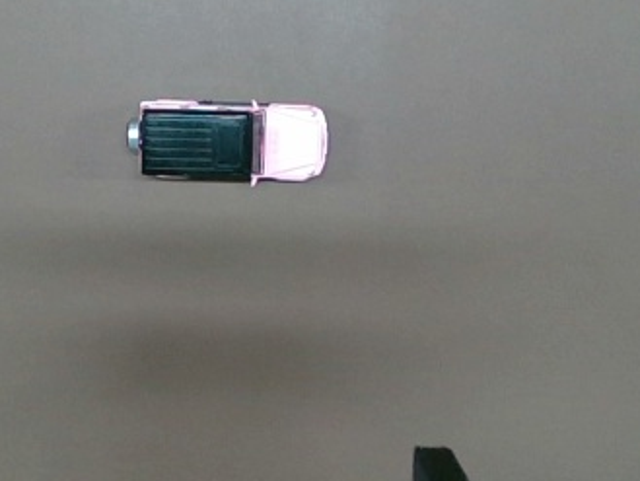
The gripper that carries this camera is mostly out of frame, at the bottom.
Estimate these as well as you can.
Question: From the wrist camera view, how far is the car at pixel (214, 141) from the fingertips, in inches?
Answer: 12.8

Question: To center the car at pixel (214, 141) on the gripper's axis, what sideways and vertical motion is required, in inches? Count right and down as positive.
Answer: -0.2, -2.3

